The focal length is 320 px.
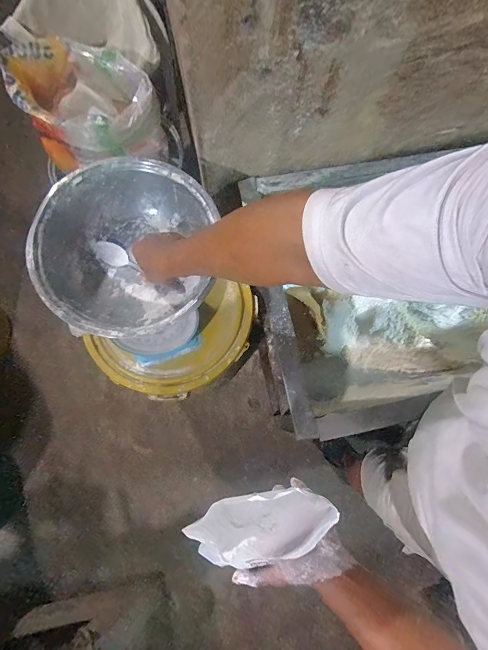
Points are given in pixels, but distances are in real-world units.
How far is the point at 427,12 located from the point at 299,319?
0.593m

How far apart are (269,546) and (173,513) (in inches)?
43.34

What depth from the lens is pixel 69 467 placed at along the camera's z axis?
119.9cm

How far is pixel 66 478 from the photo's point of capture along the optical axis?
1.182m

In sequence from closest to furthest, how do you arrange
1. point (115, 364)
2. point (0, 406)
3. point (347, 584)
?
point (347, 584), point (115, 364), point (0, 406)

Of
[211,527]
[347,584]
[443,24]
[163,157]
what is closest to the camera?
[211,527]

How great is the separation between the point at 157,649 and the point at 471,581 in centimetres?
127.4

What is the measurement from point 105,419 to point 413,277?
134.8 cm

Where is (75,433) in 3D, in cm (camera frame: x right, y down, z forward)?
(-66.1, 43.0, 125.1)

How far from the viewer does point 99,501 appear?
1201 mm

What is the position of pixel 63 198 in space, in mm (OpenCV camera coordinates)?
(-298, -208, 546)

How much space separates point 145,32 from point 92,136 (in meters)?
0.321

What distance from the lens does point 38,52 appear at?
2.495ft

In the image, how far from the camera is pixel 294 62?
0.500 metres

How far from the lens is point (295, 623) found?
3.756 ft

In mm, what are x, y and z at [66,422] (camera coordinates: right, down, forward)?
(-694, 386, 1253)

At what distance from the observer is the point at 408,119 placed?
63.5 cm

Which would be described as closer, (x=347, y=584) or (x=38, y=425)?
(x=347, y=584)

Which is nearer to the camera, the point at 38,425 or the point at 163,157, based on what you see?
the point at 163,157

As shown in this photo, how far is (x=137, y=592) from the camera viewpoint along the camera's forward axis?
110.8 cm

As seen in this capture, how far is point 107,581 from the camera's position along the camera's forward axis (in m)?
1.104

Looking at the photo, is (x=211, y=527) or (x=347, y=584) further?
(x=347, y=584)

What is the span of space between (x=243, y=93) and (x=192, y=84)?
0.078 metres
